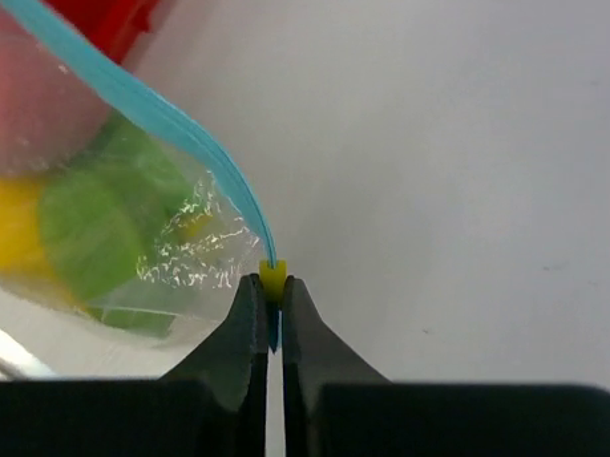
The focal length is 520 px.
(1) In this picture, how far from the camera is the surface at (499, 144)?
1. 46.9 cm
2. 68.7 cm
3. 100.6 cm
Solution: 1.
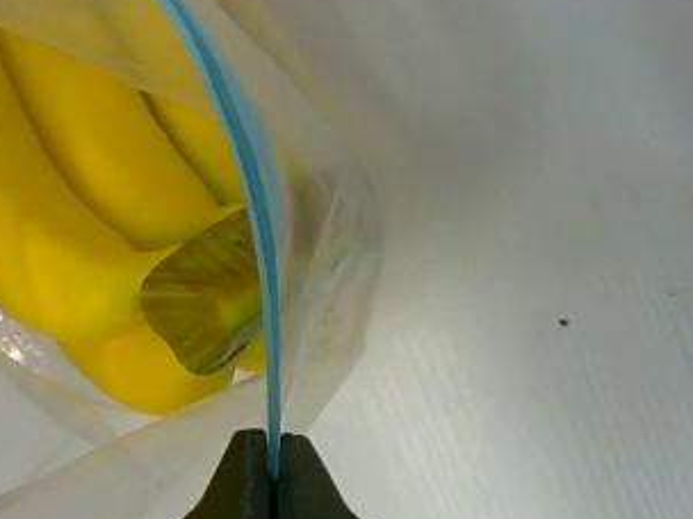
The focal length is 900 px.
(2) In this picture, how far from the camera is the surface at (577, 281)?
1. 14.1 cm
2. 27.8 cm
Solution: 2.
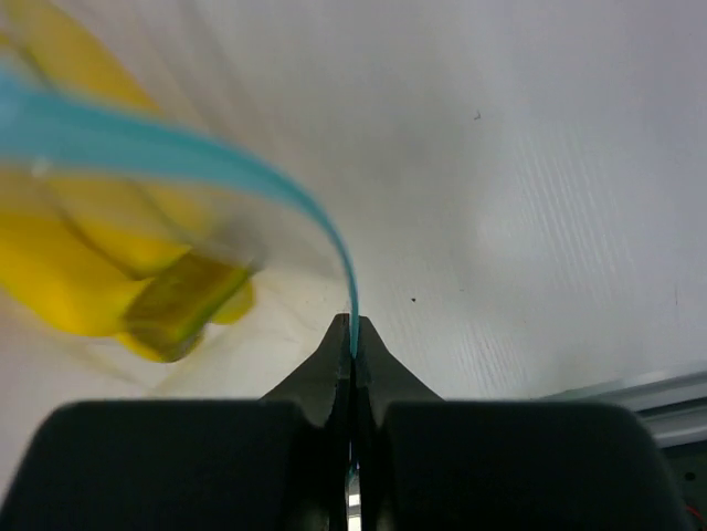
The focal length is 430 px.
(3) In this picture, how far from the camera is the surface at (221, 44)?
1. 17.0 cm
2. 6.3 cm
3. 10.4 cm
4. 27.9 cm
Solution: 4.
